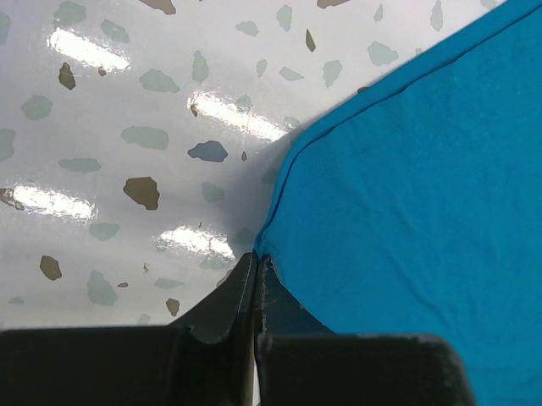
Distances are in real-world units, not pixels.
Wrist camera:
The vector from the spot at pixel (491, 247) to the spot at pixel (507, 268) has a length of three centimetres.
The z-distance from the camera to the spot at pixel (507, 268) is twenty-six centimetres.
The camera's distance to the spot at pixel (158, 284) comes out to eighteen centimetres.
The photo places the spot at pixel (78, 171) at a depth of fifteen centimetres.
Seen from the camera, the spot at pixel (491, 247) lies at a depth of twenty-five centimetres.
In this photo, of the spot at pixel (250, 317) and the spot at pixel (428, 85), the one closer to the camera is the spot at pixel (250, 317).
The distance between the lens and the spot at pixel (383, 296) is twenty-four centimetres.
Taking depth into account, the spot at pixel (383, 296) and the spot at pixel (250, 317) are eighteen centimetres apart.
